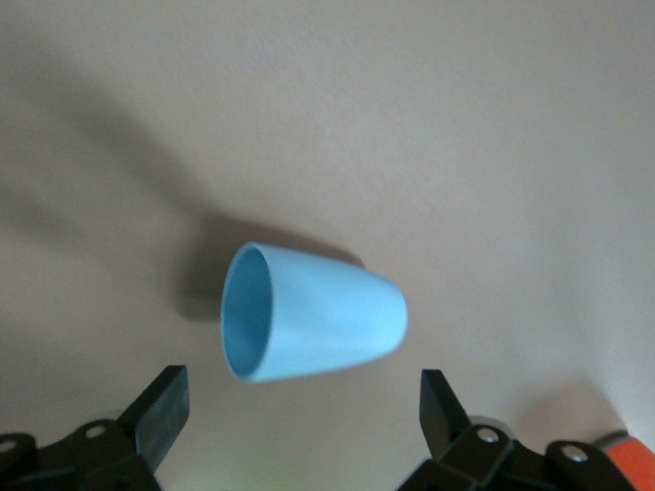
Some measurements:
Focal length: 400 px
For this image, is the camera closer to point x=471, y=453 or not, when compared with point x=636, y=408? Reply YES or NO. YES
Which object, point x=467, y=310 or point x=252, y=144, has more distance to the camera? point x=467, y=310
